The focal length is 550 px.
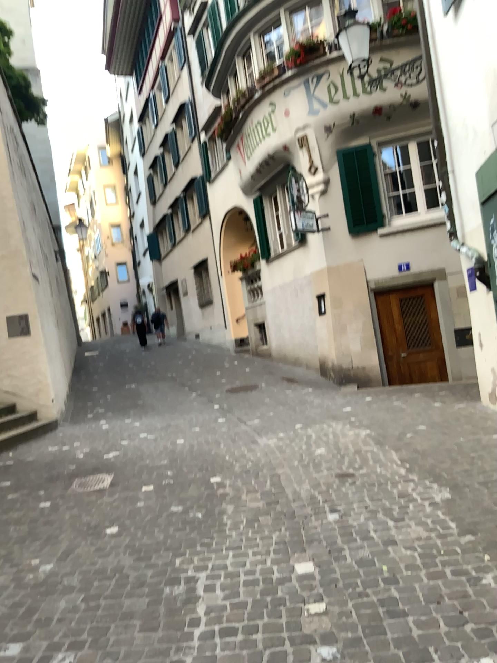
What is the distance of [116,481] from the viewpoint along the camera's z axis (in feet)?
16.1

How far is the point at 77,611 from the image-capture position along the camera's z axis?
2674 mm

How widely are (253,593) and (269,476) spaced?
79.3 inches

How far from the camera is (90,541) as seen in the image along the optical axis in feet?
11.7

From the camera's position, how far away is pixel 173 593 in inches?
109

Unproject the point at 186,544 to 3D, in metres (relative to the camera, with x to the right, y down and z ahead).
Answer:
(-0.37, 1.34, 3.37)

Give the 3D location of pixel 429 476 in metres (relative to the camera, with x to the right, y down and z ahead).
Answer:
(1.34, 1.11, 4.05)

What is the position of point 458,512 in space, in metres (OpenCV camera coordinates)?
(1.26, 1.13, 3.31)

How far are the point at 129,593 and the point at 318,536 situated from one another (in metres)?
1.12

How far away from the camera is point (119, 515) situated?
4008 millimetres

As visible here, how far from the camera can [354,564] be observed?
9.28ft

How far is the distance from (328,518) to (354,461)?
1.31 m

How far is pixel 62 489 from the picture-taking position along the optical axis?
4836 mm

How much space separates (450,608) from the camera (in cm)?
235

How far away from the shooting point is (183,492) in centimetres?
446
